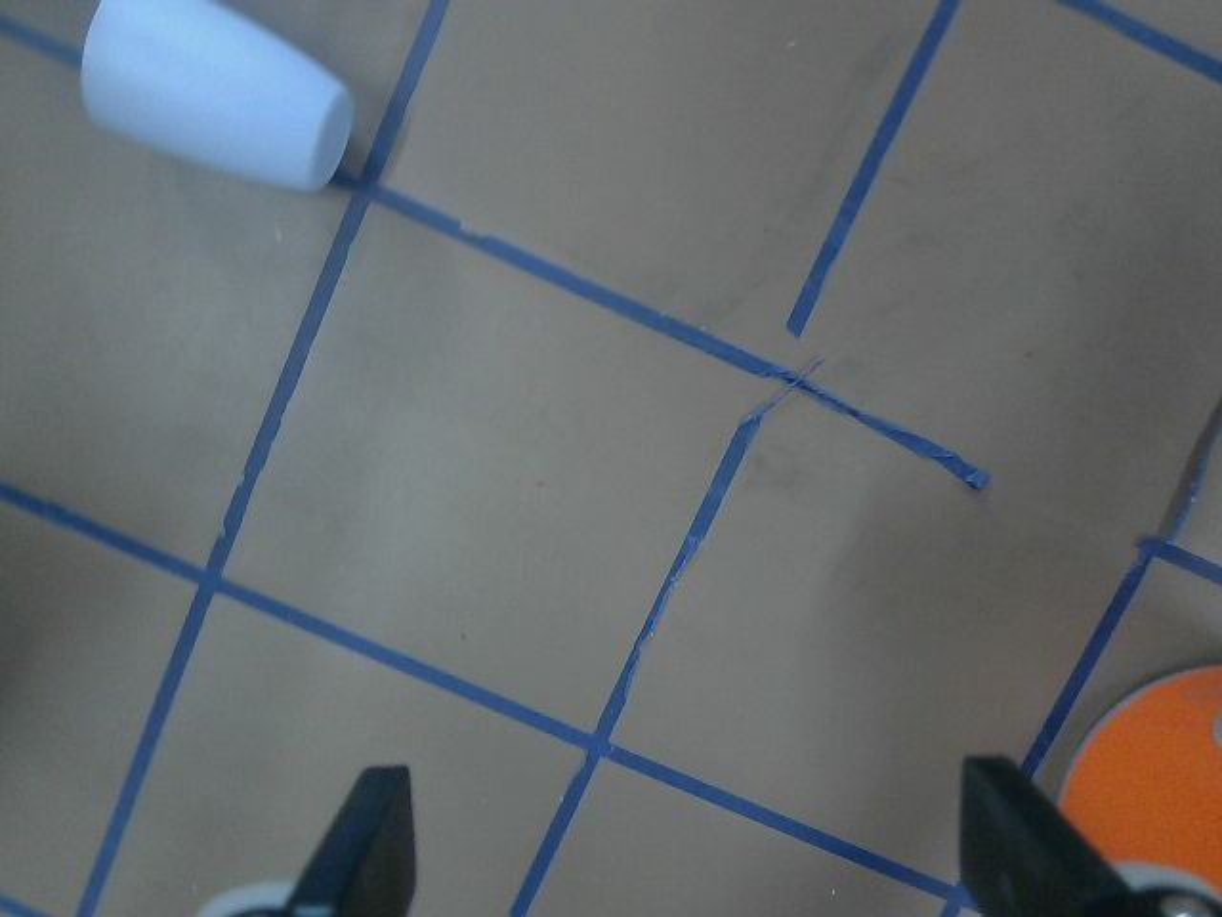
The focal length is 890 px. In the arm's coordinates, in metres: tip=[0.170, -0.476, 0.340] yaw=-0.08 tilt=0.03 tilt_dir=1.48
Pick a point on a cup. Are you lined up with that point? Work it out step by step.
Cup: at (184, 77)
Going straight down, the gripper lands at: (641, 517)
Error right in the image ≈ -0.206 m
Error up in the image ≈ 0.218 m
Image right, in the arm's axes = (cos(yaw), sin(yaw)) = (cos(-0.08), sin(-0.08)) = (0.997, -0.080)
Image up, in the arm's axes = (-sin(yaw), cos(yaw)) = (0.080, 0.997)
Move = error right · image right + error up · image up = -0.206 · (0.997, -0.080) + 0.218 · (0.080, 0.997) = (-0.188, 0.234) m
New position = tip + move = (0.170, -0.476) + (-0.188, 0.234) = (-0.018, -0.242) m
Distance to move = √((-0.188)² + 0.234²) = 0.300 m
Lined up (within 0.02 m)? 0.300 ≥ 0.02, so no
